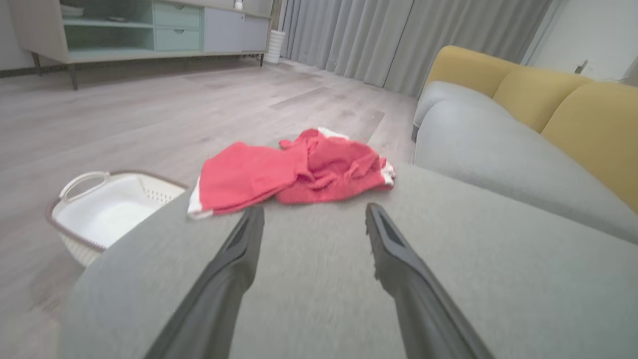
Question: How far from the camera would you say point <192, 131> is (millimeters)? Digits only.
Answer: 1282

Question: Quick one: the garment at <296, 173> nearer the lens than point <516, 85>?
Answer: Yes.

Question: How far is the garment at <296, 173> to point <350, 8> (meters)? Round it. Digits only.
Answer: 3.89

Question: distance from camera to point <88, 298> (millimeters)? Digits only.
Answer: 203

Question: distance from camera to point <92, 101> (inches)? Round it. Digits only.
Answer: 52

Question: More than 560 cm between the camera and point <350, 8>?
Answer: No.

